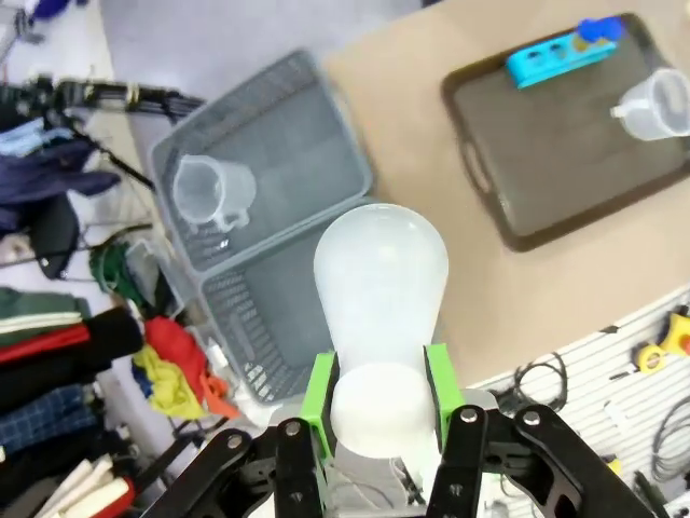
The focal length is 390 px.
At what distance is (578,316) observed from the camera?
0.56 m

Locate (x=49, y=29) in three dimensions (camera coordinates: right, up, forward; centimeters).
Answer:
(-208.2, 164.2, 176.8)

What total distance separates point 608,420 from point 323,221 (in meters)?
0.77

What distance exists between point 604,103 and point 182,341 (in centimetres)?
167.5

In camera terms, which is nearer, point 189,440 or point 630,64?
point 630,64

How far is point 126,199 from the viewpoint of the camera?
1740mm

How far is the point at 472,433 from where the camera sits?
0.308ft

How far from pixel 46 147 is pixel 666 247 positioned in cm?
211.0

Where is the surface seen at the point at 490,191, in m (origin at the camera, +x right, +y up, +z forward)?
(0.214, 0.111, 0.555)

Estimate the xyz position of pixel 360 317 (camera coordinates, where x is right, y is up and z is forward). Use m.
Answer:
(0.005, -0.022, 0.161)

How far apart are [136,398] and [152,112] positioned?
176.9 cm

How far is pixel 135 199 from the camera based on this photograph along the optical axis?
173.1cm

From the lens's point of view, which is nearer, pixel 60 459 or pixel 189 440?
pixel 60 459

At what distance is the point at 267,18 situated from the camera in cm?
147.4

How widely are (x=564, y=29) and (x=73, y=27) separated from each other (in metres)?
2.71

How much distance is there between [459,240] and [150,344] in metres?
1.53

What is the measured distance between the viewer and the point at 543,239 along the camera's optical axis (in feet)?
1.75

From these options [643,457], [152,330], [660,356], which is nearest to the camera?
[660,356]

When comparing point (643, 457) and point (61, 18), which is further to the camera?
point (61, 18)

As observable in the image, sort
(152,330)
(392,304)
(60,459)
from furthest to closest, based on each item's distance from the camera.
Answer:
(152,330) > (60,459) > (392,304)

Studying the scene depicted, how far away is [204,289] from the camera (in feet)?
1.88

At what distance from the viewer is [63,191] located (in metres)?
1.41

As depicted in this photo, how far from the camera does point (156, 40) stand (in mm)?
1619
